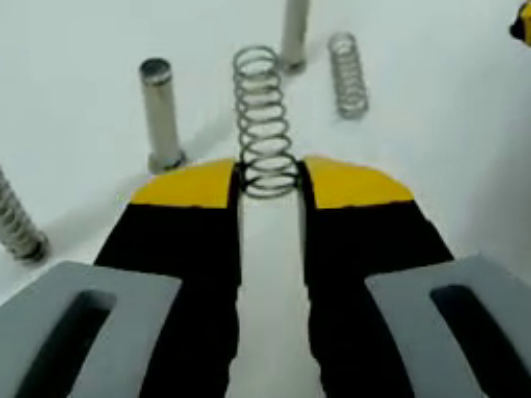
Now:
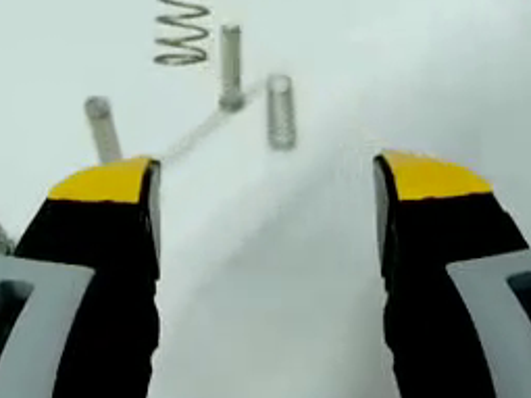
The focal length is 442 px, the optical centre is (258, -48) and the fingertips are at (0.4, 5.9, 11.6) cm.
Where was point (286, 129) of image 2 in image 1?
[355, 95]
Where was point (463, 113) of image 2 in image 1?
[530, 87]
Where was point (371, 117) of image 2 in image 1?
[439, 86]
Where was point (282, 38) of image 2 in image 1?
out of view
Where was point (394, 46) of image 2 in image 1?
[455, 11]
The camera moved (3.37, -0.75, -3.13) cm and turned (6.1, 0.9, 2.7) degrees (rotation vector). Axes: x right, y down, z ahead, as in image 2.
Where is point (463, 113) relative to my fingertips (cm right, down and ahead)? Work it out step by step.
Match in image 1: (530, 87)
Lens distortion: too large to triangulate
Depth: about 24.6 cm
Right of the camera: about 13.0 cm
Down from the camera: about 10.2 cm
Offset = (right, down, depth) - fingertips = (13.0, 10.2, 24.6) - (0.4, 5.9, 11.6) = (12.6, 4.3, 13.0) cm
Would closing now pinch that exact spot? no
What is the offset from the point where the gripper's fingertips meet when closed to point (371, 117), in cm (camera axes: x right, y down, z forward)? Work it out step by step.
Match in image 1: (439, 86)
Lens distortion: too large to triangulate
Depth: about 24.9 cm
Right of the camera: about 6.9 cm
Down from the camera: about 10.0 cm
Offset = (right, down, depth) - fingertips = (6.9, 10.0, 24.9) - (0.4, 5.9, 11.6) = (6.5, 4.1, 13.3) cm
Would closing now pinch that exact spot? no
